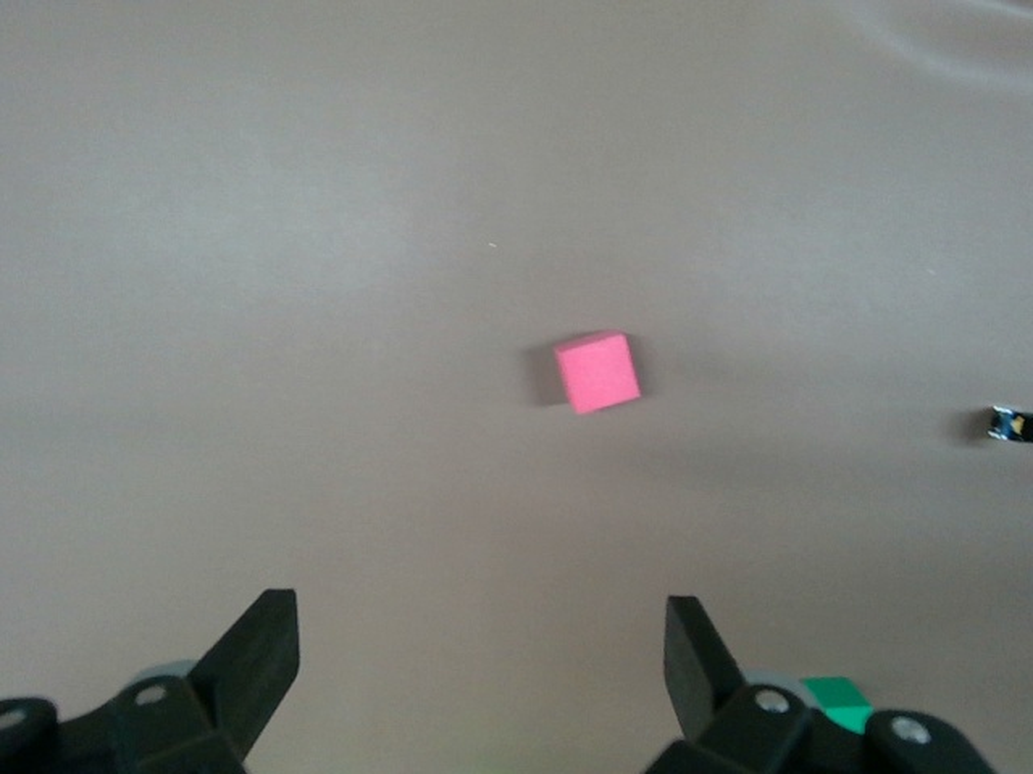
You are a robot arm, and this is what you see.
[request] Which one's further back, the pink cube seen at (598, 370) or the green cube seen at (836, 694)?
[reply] Probably the green cube.
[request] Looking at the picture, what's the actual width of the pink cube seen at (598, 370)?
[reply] I'd say 6.3 centimetres.
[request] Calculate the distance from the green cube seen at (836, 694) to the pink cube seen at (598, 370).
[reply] About 44.5 centimetres apart.
